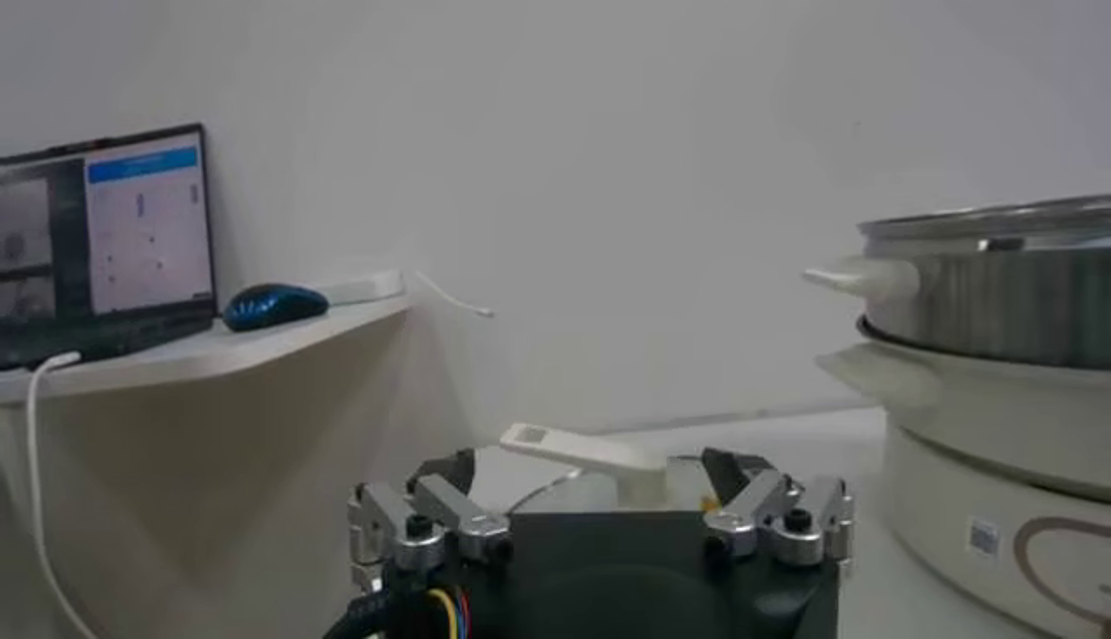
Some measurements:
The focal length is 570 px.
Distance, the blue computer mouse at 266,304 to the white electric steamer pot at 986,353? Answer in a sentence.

Between the blue computer mouse at 266,304 and the white electric steamer pot at 986,353, the distance is 51.8 centimetres.

